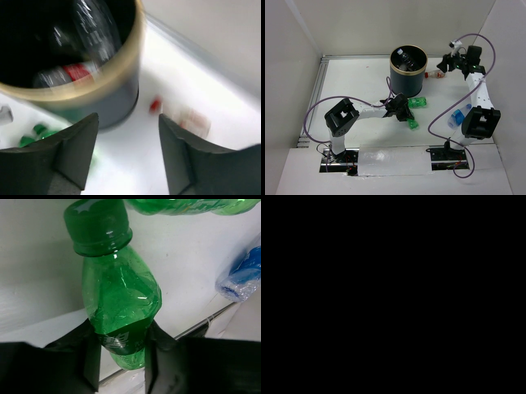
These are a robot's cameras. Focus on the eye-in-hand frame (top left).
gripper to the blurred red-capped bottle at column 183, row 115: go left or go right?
Right for the blurred red-capped bottle at column 183, row 115.

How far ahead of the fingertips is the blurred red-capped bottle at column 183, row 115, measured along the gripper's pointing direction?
14.9 cm ahead.

